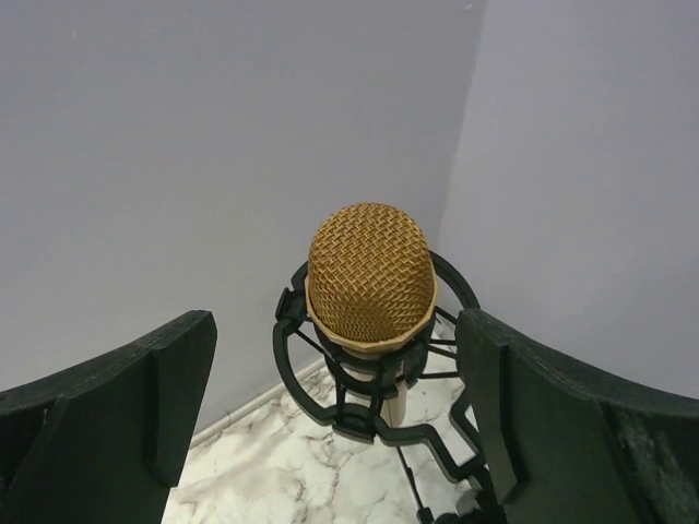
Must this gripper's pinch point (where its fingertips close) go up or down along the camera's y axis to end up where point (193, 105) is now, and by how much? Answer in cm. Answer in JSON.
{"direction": "up", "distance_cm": 10.0}

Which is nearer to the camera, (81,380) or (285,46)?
(81,380)

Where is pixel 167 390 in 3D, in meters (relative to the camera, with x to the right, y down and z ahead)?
(-0.048, 0.032, 0.110)

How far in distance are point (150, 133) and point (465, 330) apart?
18.0cm

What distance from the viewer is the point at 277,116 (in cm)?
24.9

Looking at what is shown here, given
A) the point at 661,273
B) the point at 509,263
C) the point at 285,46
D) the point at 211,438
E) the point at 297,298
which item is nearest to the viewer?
the point at 297,298

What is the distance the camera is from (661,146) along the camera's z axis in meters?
0.228

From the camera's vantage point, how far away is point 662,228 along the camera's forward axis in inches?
9.81

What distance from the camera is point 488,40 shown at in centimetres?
29.0

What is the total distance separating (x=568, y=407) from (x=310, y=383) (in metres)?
0.422

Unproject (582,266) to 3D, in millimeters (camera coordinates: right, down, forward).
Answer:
(171, 2, 316)

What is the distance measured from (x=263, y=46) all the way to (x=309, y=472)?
37.3 centimetres

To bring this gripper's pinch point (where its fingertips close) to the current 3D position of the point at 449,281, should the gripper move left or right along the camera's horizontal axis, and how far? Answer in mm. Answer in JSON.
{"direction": "right", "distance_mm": 52}

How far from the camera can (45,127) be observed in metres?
0.185

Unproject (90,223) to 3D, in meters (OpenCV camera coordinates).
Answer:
(-0.140, -0.022, 0.227)

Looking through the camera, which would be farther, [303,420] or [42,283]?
[303,420]

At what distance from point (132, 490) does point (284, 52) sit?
209 mm

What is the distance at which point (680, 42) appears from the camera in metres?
0.199

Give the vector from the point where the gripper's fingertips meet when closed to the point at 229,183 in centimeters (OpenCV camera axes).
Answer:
(-6.9, -6.9, 11.3)

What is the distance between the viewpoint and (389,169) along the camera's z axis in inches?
13.36

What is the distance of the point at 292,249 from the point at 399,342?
0.202 meters

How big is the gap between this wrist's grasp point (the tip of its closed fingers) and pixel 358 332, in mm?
9

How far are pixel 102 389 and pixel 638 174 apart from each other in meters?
0.280

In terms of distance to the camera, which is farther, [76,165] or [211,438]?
[211,438]

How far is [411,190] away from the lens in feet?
1.241

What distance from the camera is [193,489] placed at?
41.2cm

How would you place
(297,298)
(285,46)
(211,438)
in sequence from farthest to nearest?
(211,438), (285,46), (297,298)
